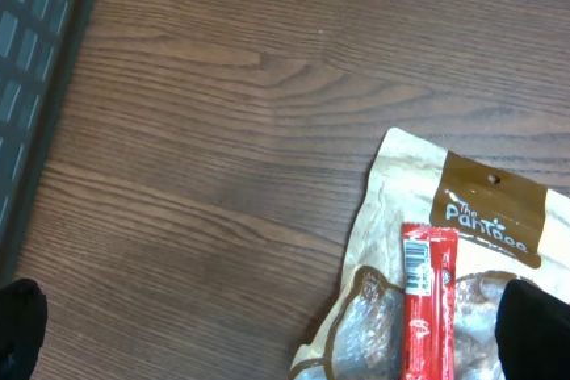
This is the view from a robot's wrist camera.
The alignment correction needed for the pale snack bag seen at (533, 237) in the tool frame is 170 millimeters right and 93 millimeters down.
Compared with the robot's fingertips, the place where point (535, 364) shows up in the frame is lower.
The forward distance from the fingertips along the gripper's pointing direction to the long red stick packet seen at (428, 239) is 143 millimeters.
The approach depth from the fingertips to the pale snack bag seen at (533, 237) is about 147 millimeters.
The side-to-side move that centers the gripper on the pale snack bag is 170 millimeters right.
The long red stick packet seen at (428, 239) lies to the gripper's right.
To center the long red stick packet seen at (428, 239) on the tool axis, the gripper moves 102 millimeters right and 92 millimeters down.
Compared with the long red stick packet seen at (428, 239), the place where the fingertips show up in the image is lower.
